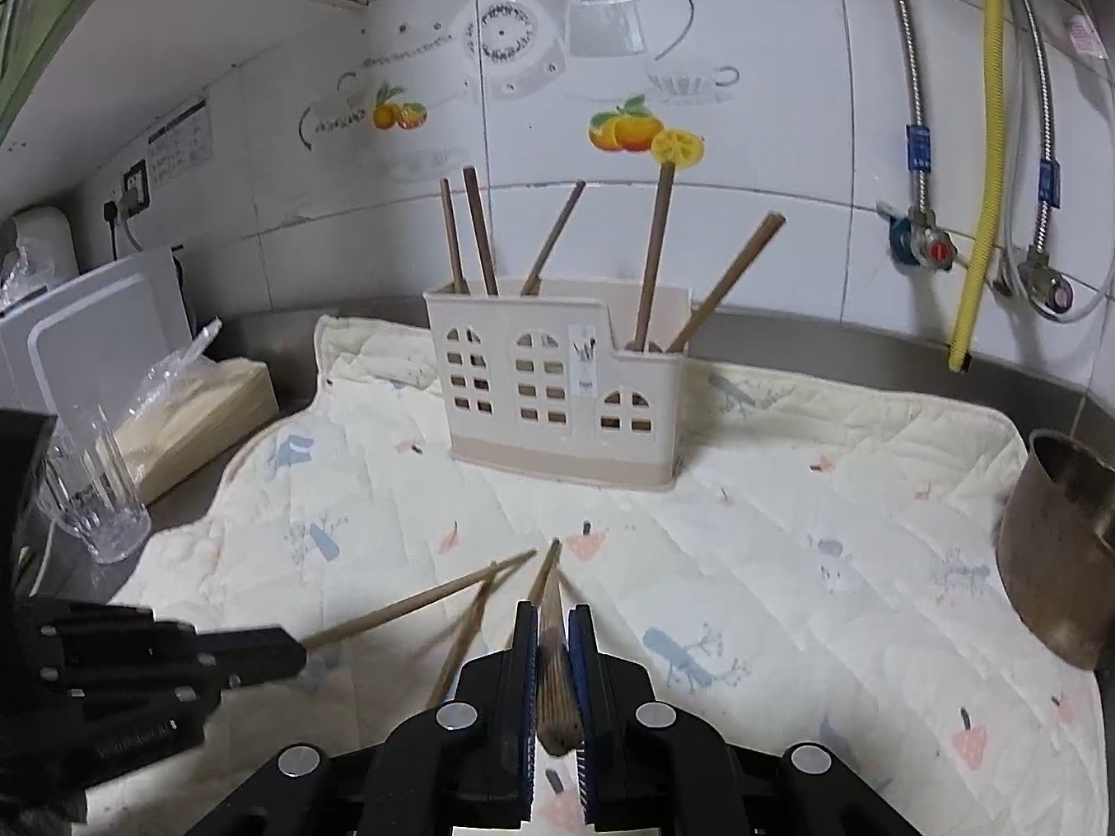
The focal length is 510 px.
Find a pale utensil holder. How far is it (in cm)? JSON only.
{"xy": [545, 394], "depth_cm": 36.0}
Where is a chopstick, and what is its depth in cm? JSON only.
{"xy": [774, 219], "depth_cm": 22.2}
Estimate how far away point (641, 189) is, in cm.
38.0
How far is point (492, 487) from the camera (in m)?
0.395
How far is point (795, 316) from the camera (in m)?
0.390
